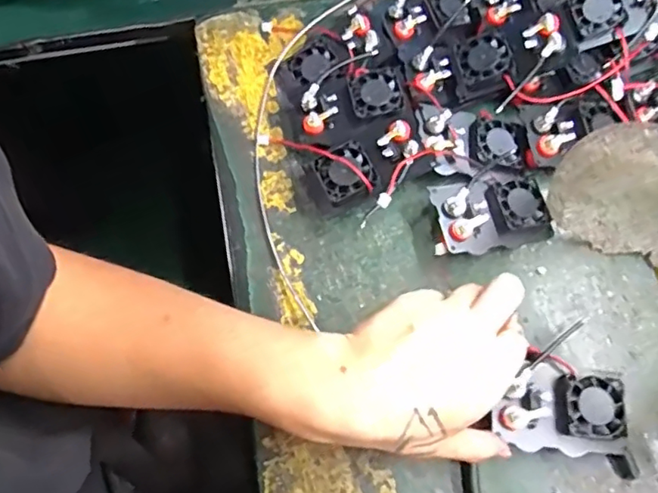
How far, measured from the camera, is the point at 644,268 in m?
0.43

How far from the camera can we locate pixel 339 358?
1.008ft

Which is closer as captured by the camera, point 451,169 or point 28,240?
point 28,240

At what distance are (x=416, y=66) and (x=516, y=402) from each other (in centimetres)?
27.3

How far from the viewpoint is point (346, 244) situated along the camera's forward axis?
0.44 metres

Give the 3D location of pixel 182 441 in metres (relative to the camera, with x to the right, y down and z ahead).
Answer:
(-0.110, 0.146, 0.426)

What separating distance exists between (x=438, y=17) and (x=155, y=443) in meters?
0.42

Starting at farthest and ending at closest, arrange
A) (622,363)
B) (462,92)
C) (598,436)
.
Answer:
(462,92)
(622,363)
(598,436)

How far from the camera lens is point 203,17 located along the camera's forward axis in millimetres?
527

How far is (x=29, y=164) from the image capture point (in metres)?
0.65

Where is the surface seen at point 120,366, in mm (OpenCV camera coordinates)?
(-112, 65, 306)

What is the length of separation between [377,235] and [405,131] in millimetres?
82

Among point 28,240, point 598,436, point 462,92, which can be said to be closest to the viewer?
point 28,240

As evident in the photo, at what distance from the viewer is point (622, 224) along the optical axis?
0.43 metres

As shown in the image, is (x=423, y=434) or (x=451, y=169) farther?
(x=451, y=169)

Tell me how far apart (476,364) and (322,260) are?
153 mm

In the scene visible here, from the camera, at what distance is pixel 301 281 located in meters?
0.43

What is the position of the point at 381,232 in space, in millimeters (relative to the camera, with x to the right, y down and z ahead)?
(41, -11, 441)

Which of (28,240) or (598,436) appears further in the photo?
(598,436)

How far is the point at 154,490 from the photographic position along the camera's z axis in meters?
0.42

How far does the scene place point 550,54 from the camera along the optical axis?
43.7 centimetres

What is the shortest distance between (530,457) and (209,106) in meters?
0.36

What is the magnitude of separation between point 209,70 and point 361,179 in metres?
0.18
